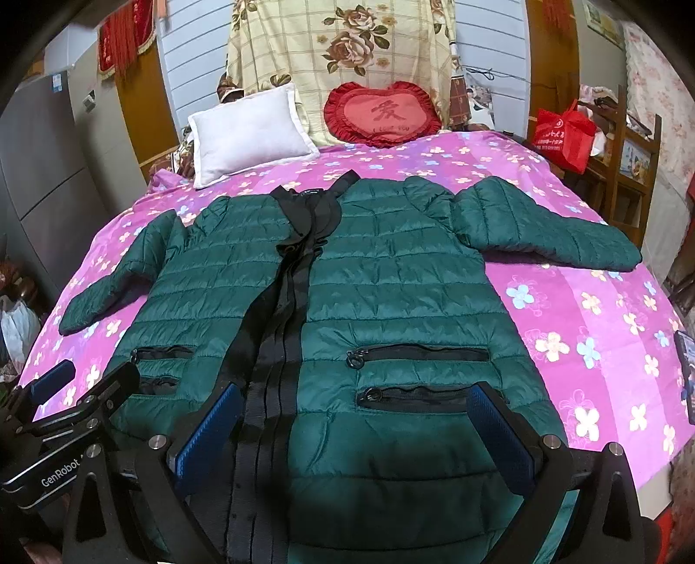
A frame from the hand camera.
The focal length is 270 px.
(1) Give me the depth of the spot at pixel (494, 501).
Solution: It's 11.4 centimetres away.
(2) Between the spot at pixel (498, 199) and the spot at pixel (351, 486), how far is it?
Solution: It comes to 37.5 centimetres.
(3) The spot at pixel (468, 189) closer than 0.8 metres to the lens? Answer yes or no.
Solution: yes
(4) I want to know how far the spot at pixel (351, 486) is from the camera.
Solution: It's roughly 13.7 centimetres from the lens.
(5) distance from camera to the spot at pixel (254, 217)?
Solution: Its depth is about 41.1 centimetres.
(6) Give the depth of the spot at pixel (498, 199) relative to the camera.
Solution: Approximately 31.1 centimetres.
